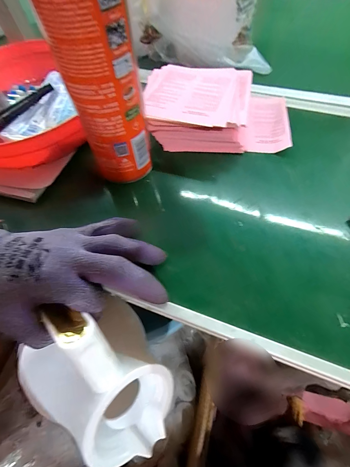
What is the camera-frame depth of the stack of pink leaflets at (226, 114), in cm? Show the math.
Edges: (144, 108), (287, 111)
Physical size across the view ~ 19.0 cm
Size in the image = sqrt((287 - 144)**2 + (111 - 108)**2) = 143 px
Focal length ~ 230 px
Distance = focal length * physical size / size in the image = 230 * 19.0 / 143 = 30.6 cm
